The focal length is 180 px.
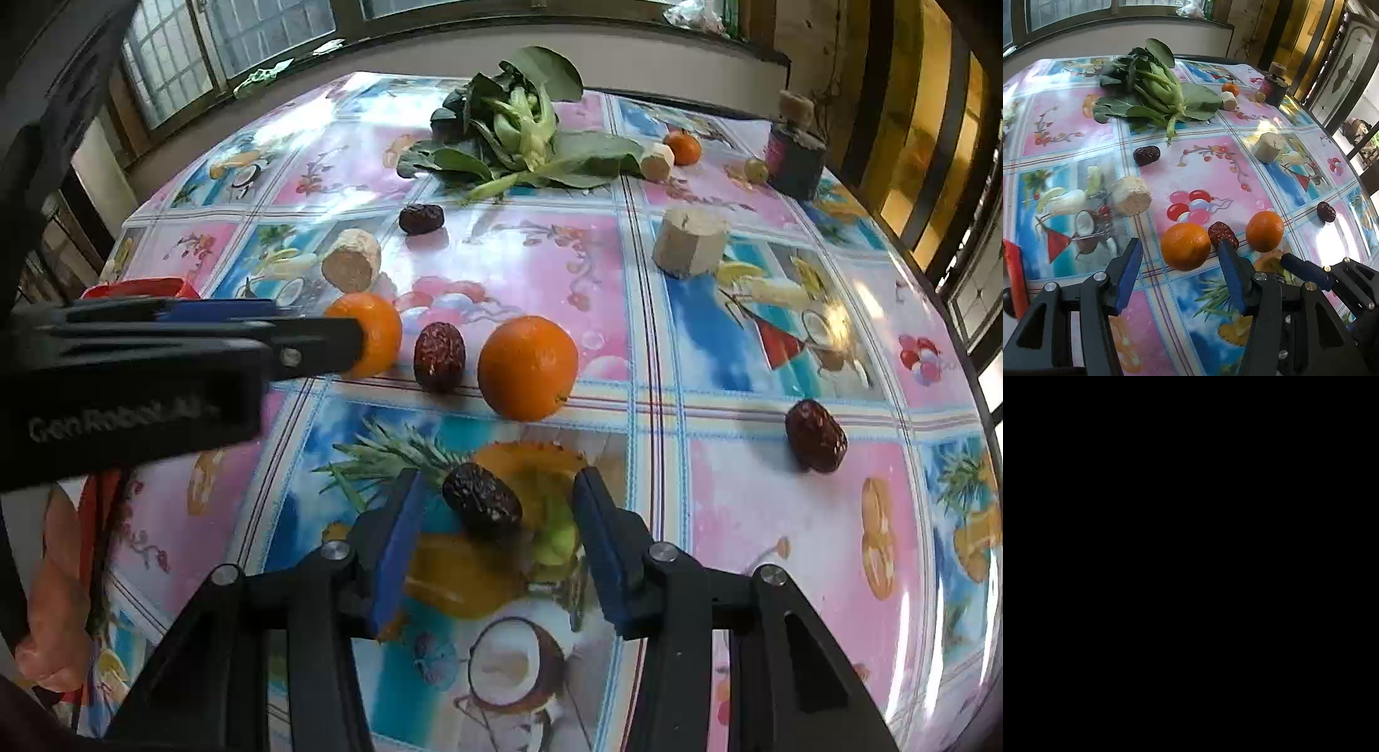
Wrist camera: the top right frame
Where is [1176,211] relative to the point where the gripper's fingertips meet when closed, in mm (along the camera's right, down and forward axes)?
(-4, -20, 23)

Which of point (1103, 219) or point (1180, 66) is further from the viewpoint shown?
point (1180, 66)

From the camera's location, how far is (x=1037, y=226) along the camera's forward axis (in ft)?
0.38

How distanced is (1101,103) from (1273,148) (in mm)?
232

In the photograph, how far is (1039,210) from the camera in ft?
0.41

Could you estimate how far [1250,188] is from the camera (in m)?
0.18

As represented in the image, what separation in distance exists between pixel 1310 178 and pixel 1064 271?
30.0cm

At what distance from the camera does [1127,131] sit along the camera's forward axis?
0.20 metres

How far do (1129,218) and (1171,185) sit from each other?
4.9cm

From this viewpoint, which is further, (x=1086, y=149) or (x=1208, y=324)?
(x=1086, y=149)

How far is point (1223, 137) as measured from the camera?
21.7cm

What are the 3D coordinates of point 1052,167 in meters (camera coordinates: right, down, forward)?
(-0.149, -0.024, 0.149)

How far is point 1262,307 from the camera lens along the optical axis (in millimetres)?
54

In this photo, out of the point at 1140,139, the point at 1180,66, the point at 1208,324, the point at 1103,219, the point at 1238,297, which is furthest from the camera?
the point at 1180,66

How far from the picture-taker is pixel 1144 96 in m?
0.22

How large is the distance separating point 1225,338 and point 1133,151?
196mm

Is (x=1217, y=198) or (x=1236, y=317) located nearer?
(x=1236, y=317)

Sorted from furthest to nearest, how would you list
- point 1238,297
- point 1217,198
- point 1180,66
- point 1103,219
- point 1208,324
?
point 1180,66, point 1217,198, point 1103,219, point 1208,324, point 1238,297

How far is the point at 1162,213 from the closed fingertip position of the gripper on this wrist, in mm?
31

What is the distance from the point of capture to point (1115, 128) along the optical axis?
0.643 ft

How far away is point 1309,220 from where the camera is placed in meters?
0.17

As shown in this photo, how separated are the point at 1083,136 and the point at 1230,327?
246 mm

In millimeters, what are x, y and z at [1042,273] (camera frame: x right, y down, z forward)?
(-122, 70, 97)

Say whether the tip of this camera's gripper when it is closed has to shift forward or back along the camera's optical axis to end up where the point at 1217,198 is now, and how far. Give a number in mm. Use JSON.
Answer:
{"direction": "forward", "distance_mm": 37}

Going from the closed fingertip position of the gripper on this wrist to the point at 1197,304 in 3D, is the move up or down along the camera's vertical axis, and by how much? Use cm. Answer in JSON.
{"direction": "down", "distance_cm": 4.7}

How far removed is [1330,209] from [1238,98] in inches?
9.57

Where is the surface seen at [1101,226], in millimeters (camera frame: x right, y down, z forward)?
(-73, 31, 131)
